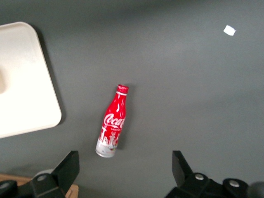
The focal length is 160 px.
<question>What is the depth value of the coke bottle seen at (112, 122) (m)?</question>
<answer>0.386m.</answer>
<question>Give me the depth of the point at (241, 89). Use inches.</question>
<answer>17.0in.</answer>
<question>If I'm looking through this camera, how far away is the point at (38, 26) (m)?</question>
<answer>0.386m.</answer>
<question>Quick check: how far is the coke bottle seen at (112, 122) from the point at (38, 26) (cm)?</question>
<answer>29.7cm.</answer>
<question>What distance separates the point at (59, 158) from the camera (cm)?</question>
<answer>45.4cm.</answer>
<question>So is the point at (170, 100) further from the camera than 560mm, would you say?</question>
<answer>No.</answer>
